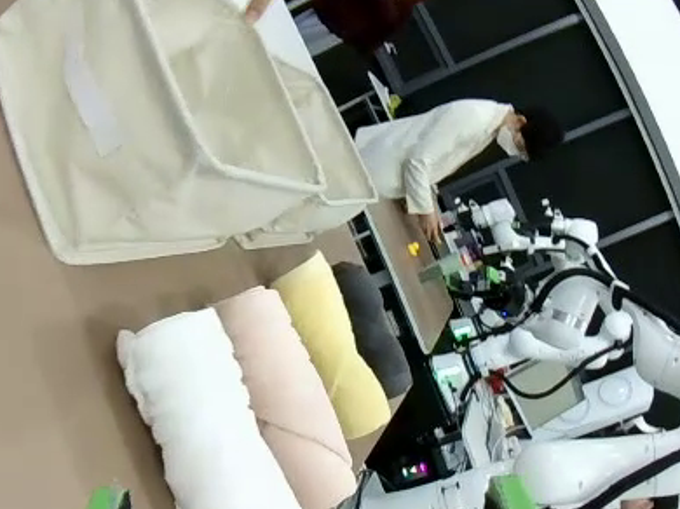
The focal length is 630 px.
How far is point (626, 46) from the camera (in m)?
3.605
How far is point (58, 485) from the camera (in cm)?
34.6
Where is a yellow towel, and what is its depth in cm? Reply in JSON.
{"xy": [311, 293], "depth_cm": 72.2}
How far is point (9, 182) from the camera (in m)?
0.400
